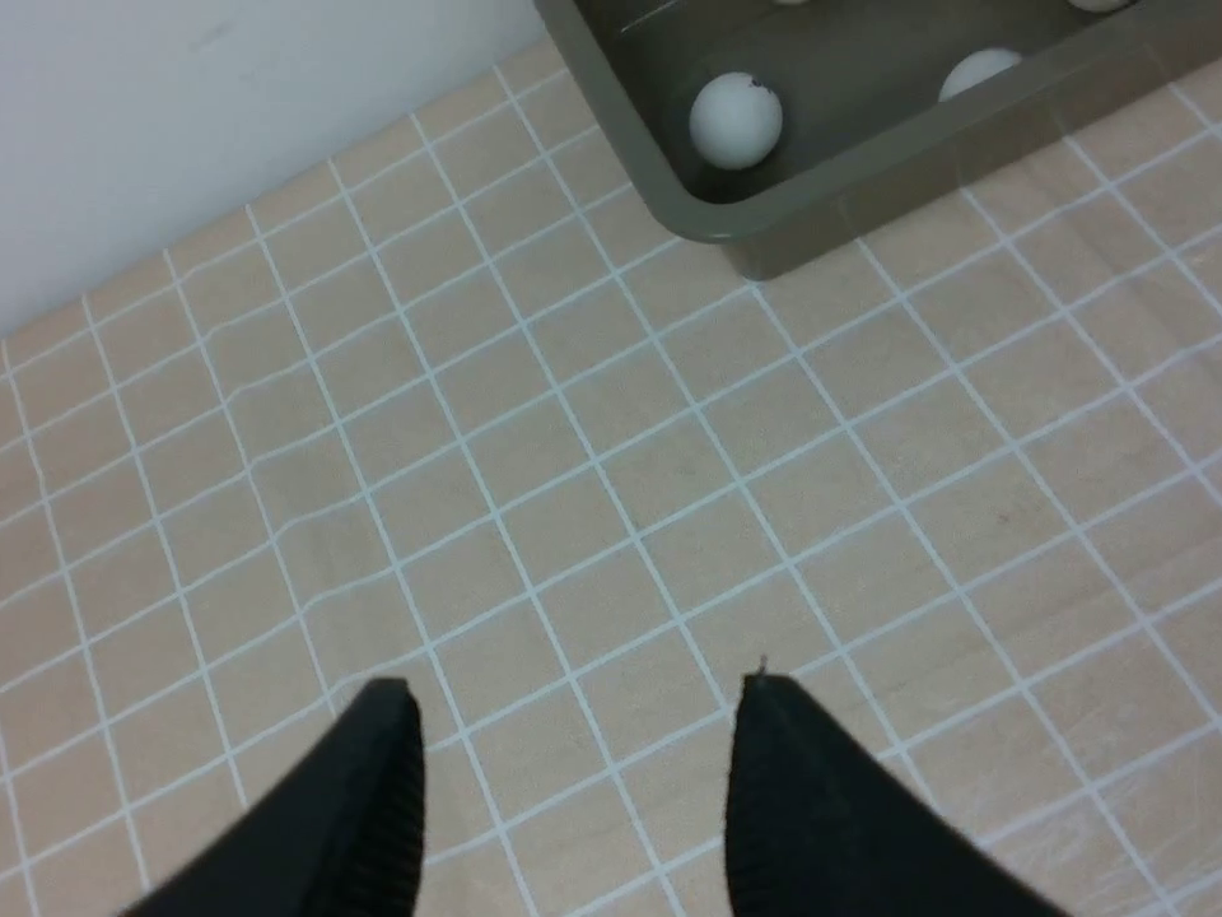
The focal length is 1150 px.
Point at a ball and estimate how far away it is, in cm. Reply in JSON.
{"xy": [733, 110], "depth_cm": 48.9}
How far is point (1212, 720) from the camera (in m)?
0.39
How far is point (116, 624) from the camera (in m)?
0.51
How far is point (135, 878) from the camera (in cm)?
46.2
